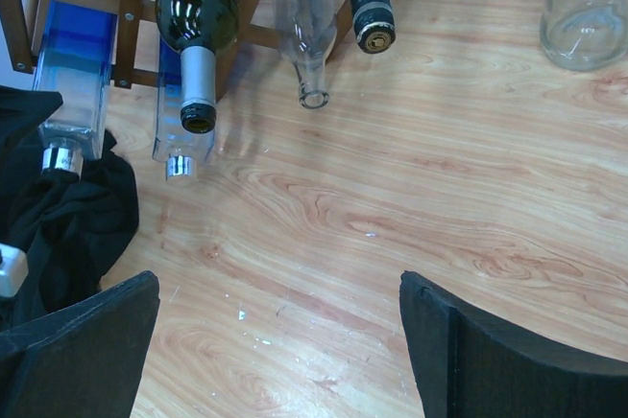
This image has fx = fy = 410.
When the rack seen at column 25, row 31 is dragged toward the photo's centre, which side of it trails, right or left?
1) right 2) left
2)
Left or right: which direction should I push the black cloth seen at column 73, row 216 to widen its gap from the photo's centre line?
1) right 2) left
2)
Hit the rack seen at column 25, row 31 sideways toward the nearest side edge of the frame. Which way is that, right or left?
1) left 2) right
1)
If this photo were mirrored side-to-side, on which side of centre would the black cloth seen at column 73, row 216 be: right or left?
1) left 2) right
2)
